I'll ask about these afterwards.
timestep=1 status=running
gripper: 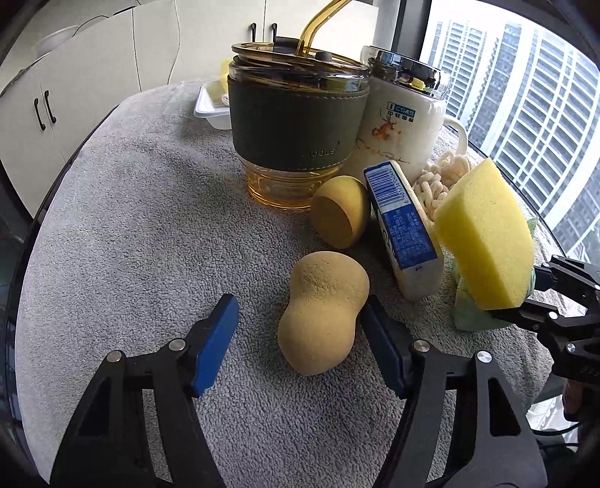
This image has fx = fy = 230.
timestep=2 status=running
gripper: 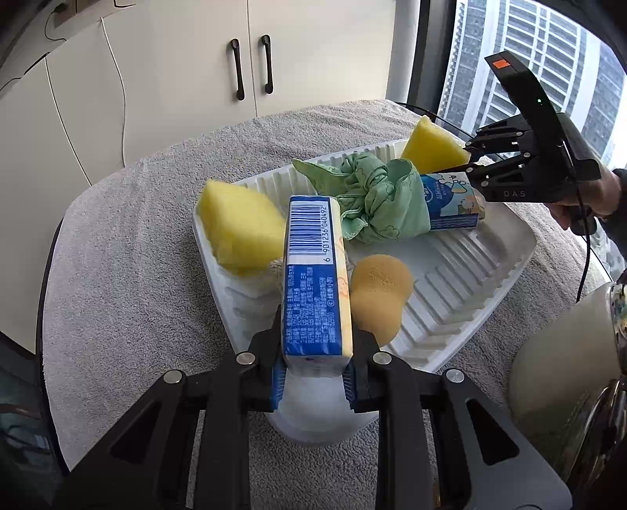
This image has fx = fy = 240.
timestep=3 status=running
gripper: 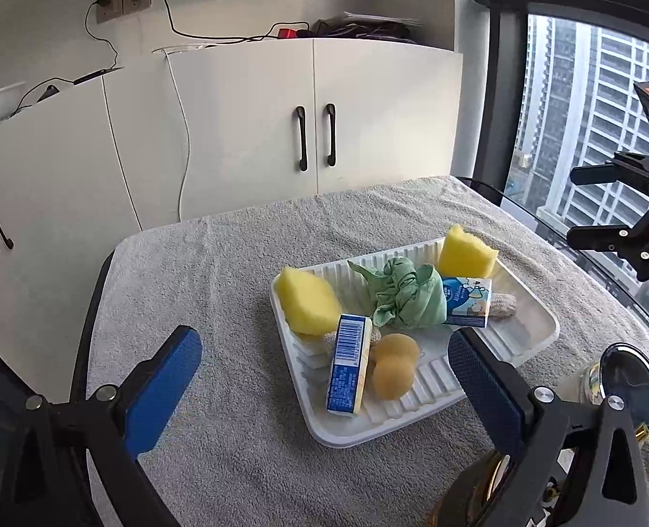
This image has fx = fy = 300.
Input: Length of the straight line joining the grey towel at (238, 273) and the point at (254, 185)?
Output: about 254 millimetres
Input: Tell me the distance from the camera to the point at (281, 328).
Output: about 265 millimetres
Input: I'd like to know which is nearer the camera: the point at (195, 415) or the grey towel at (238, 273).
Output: the point at (195, 415)
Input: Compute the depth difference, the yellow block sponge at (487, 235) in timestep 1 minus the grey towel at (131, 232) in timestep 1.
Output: about -72 millimetres
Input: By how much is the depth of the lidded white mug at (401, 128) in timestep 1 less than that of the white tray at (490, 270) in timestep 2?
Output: 37 millimetres
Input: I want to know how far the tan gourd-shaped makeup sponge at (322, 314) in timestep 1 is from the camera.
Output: about 89 millimetres
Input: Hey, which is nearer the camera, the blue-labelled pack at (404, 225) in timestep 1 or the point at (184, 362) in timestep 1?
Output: the point at (184, 362) in timestep 1
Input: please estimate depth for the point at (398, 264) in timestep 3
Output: about 290 millimetres
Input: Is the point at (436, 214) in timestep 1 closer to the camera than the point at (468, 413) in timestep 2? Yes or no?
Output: no
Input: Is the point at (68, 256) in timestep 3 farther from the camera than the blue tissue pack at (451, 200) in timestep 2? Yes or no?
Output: yes
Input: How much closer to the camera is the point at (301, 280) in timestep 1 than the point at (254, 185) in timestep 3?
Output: 459 millimetres
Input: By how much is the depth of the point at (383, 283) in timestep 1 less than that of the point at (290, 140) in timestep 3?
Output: 394 millimetres
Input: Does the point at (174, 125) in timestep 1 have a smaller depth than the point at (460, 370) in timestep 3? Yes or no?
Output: no
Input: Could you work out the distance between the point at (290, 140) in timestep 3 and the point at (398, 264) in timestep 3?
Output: about 363 millimetres
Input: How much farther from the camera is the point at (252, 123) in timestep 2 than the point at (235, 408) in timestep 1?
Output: 262 millimetres
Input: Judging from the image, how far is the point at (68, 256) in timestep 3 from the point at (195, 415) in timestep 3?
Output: about 523 millimetres
